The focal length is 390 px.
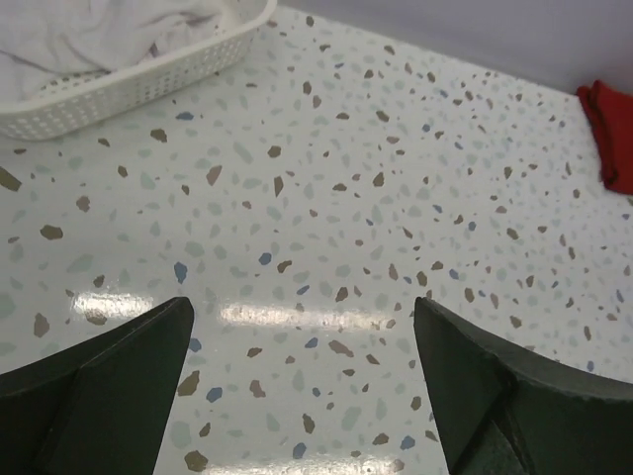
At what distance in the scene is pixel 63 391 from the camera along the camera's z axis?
73 mm

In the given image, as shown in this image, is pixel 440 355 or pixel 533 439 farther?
pixel 440 355

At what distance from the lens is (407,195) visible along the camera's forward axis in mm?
512

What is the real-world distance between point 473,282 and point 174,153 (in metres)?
0.40

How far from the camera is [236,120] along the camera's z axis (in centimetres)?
46.3

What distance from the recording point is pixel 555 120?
2.191ft

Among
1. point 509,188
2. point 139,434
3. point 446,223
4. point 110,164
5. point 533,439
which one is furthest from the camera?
point 509,188

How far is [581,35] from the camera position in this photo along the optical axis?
24.33 inches

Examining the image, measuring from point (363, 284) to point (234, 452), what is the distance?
0.22m

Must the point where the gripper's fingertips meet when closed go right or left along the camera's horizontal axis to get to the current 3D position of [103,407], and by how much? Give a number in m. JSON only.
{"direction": "left", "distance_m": 0.042}

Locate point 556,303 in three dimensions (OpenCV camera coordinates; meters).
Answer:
(0.331, 0.089, 0.541)

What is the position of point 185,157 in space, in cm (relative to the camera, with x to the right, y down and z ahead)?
(-15.3, -9.2, 42.8)

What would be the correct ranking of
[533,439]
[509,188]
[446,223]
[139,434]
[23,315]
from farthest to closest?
1. [509,188]
2. [446,223]
3. [23,315]
4. [139,434]
5. [533,439]

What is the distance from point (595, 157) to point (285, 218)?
0.59 m

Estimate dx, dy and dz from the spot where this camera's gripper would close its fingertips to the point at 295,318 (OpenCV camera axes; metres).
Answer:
(-0.021, 0.058, 0.265)

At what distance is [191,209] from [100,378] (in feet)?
1.13

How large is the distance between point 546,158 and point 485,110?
0.13 meters

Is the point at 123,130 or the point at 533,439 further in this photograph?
the point at 123,130

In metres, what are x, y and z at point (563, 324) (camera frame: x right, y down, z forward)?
(0.336, 0.116, 0.533)

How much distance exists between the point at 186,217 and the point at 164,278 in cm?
6.9

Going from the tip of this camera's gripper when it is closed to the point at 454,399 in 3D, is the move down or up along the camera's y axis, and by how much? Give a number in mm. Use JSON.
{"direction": "down", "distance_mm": 19}

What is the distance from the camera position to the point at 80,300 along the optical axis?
1.158 ft

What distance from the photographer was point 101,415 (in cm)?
8.6

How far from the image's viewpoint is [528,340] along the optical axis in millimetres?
506

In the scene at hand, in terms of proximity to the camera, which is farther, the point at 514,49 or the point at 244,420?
the point at 514,49

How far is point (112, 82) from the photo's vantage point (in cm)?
33.7

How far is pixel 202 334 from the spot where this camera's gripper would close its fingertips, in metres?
0.26
